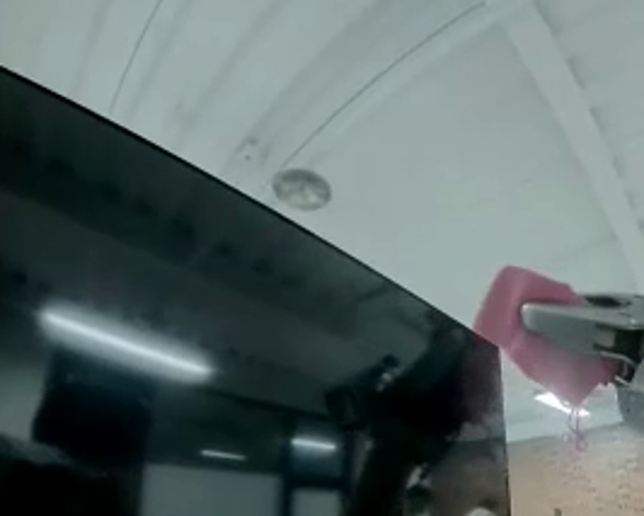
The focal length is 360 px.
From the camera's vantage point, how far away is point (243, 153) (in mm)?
1658

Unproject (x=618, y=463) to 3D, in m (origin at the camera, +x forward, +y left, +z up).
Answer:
(2.619, -3.133, -2.121)

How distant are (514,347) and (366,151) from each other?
135.1 centimetres

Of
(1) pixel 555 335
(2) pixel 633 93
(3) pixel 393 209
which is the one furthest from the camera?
(3) pixel 393 209

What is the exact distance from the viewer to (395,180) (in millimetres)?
1616

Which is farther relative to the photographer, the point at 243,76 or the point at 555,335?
the point at 243,76

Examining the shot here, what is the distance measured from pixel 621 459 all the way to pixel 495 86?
158.60 inches

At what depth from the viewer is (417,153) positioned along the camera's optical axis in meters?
1.49

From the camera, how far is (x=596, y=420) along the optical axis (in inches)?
121.64

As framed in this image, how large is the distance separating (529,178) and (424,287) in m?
0.96

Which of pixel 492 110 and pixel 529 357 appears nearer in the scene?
pixel 529 357

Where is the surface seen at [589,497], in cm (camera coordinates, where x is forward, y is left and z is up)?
(264.8, -281.0, -255.2)

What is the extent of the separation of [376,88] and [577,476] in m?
4.27

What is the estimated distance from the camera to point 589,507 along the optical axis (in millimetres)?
2579

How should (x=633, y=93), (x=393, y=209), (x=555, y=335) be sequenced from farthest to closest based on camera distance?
(x=393, y=209) → (x=633, y=93) → (x=555, y=335)

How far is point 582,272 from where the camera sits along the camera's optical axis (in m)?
1.77

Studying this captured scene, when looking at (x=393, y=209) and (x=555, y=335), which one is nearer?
(x=555, y=335)

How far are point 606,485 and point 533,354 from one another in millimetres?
4296

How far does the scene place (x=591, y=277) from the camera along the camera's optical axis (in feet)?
5.84

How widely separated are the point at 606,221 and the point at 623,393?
170.2cm

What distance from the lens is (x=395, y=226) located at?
184.3 centimetres

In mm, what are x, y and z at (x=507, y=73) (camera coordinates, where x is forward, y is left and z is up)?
(1142, -548, 654)

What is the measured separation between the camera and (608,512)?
2385 millimetres
